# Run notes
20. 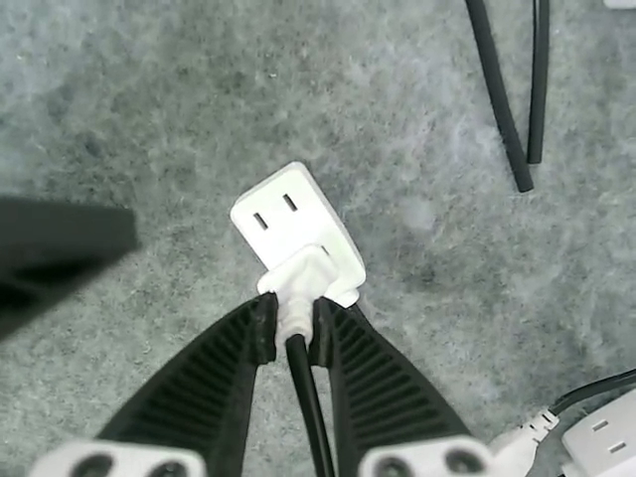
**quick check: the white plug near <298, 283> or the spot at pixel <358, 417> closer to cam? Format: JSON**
{"result": "spot at pixel <358, 417>"}

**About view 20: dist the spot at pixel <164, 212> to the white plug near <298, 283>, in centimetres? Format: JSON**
{"result_cm": 6.0}

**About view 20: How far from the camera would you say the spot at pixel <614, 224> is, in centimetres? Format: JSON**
{"result_cm": 17.4}

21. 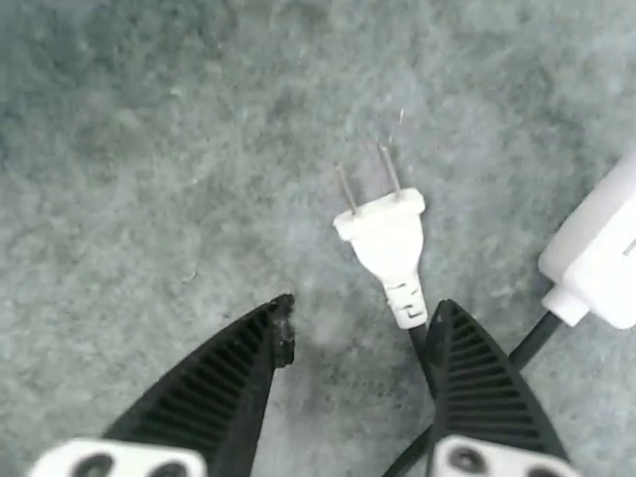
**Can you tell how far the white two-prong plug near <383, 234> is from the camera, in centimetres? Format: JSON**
{"result_cm": 12.7}

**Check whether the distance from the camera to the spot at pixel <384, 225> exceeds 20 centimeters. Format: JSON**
{"result": false}

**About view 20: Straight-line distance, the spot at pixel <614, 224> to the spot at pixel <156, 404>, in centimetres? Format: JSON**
{"result_cm": 17.3}

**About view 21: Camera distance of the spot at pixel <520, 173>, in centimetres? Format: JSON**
{"result_cm": 13.1}

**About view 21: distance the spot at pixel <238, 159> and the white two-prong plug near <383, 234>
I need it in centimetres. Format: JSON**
{"result_cm": 4.5}

